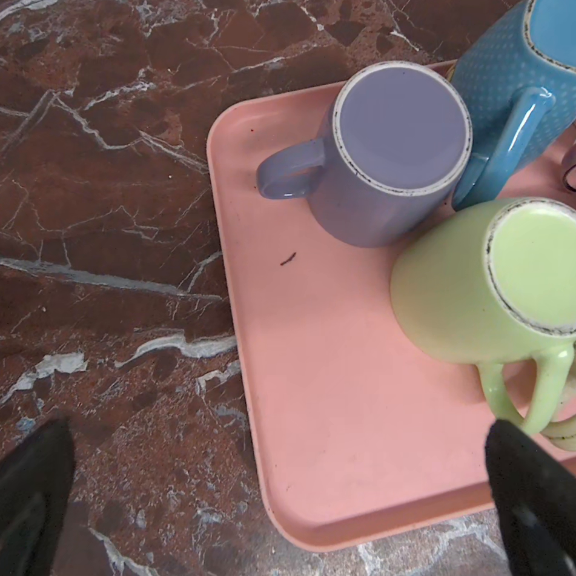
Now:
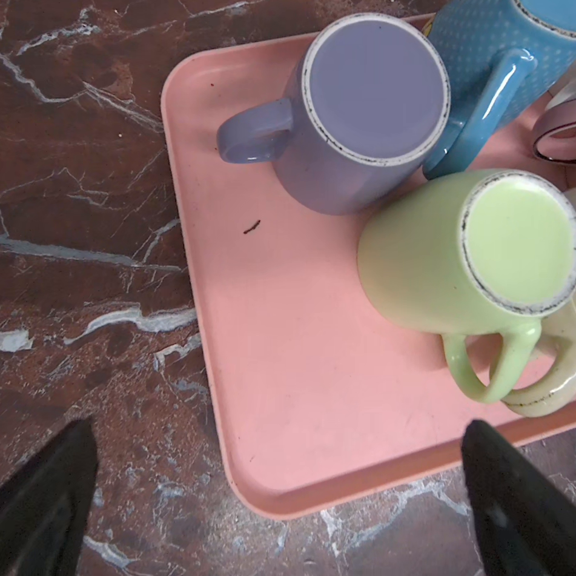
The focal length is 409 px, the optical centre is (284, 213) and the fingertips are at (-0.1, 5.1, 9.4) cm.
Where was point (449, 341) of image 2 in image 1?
[485, 372]
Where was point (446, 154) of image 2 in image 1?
[473, 187]
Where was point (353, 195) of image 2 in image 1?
[383, 227]
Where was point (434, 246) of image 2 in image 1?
[462, 273]
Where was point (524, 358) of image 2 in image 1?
[560, 384]
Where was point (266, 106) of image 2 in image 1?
[300, 146]
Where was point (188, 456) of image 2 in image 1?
[227, 483]
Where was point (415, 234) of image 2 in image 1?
[443, 262]
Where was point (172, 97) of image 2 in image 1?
[216, 142]
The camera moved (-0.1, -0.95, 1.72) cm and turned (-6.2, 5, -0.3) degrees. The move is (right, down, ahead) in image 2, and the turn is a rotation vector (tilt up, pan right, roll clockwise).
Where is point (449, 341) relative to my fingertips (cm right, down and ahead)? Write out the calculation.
Same point in image 1: (485, 372)
Lens distortion: small, but non-square pixels can throw off triangulation
Depth by eye ≈ 24.6 cm
Right of the camera ≈ 10.0 cm
Down from the camera ≈ 7.2 cm
From the fingertips = (right, down, depth) - fingertips = (10.0, 7.2, 24.6) - (-0.1, 5.1, 9.4) = (10.1, 2.1, 15.2) cm
Between the fingers? no
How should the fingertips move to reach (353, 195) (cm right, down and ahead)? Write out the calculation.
Same point in image 1: (383, 227)
Lens distortion: small, but non-square pixels can throw off triangulation
Depth by eye ≈ 22.9 cm
Right of the camera = (x - centre x) · depth / focal length = (353 - 284) · 22.9 / 409 = 3.9 cm
Down from the camera = (y - centre y) · depth / focal length = (195 - 213) · 22.9 / 409 = -1.0 cm
From the fingertips = (right, down, depth) - fingertips = (3.9, -1.0, 22.9) - (-0.1, 5.1, 9.4) = (4.0, -6.1, 13.5) cm
Between the fingers? no
